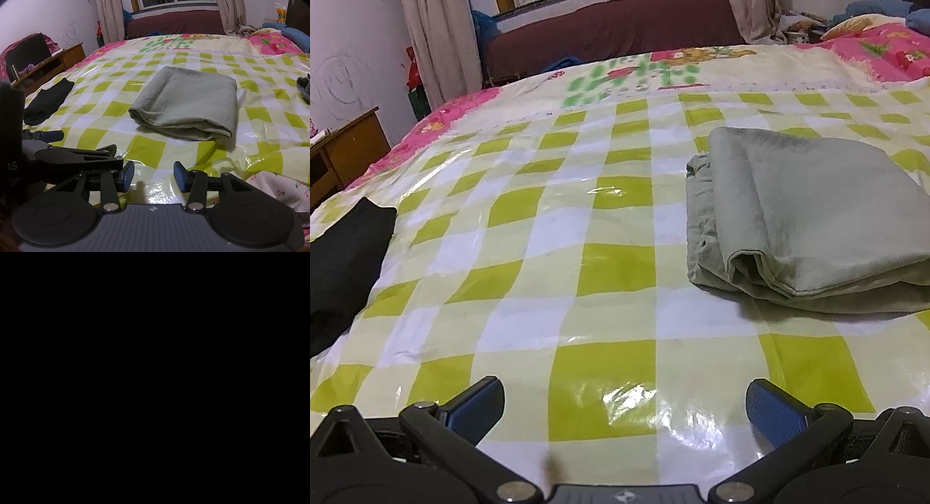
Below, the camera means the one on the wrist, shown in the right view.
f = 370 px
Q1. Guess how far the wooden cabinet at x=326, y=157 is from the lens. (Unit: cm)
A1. 110.6 cm

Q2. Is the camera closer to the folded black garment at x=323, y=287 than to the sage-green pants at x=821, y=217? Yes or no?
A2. No

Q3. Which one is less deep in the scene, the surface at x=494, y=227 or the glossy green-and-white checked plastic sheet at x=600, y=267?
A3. The glossy green-and-white checked plastic sheet at x=600, y=267

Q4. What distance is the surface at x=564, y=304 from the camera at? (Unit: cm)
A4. 24.1 cm

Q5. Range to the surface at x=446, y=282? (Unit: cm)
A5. 30.1 cm

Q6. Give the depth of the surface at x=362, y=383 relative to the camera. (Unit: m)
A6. 0.220 m

